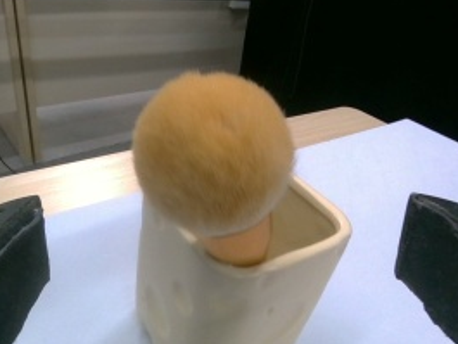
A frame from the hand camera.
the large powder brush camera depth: 91 millimeters
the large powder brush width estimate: 44 millimeters
